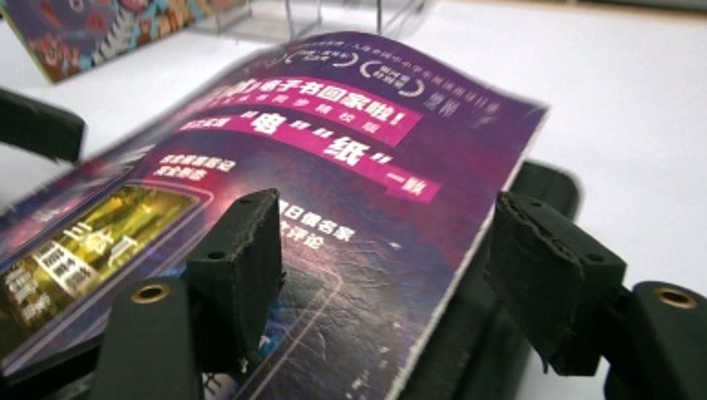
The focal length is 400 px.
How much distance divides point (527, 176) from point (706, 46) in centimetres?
26.8

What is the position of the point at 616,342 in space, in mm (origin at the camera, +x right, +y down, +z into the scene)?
(44, 24, 65)

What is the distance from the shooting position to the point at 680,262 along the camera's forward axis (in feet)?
0.54

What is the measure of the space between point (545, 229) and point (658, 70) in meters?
0.28

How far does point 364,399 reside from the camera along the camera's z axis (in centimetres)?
9.1

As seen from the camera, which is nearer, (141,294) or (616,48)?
(141,294)

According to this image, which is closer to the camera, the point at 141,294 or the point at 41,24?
the point at 141,294

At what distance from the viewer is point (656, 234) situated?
6.88 inches

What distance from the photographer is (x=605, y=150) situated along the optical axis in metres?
0.22

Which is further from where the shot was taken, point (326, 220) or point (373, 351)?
point (326, 220)

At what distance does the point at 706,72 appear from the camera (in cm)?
27.2

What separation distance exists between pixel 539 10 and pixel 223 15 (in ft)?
0.95

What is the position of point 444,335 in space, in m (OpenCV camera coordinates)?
(0.025, 0.037, 0.108)

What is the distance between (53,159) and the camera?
170 millimetres

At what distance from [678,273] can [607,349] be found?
129 mm

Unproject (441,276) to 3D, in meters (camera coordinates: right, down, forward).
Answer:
(0.025, 0.022, 0.114)

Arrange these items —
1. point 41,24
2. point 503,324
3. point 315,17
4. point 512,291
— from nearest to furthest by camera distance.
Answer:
1. point 512,291
2. point 503,324
3. point 41,24
4. point 315,17

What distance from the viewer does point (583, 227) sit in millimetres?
180

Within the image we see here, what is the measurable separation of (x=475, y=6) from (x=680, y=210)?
0.905ft

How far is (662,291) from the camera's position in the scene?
6.4cm

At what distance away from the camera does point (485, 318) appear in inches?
4.34

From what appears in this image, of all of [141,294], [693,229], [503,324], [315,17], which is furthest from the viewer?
[315,17]

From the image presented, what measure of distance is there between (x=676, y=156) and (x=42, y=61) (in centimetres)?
43.0
